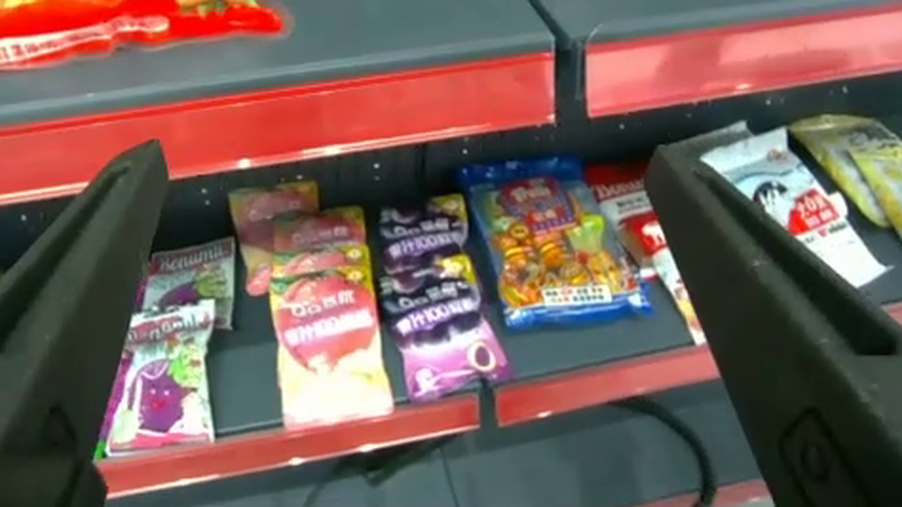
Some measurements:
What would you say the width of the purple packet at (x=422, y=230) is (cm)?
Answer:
Roughly 10.3 cm.
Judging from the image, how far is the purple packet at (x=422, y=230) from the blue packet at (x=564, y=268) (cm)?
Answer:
Roughly 16.8 cm.
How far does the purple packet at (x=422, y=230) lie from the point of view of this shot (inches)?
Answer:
Roughly 29.6 in.
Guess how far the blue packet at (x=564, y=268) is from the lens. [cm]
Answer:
Roughly 68.9 cm.
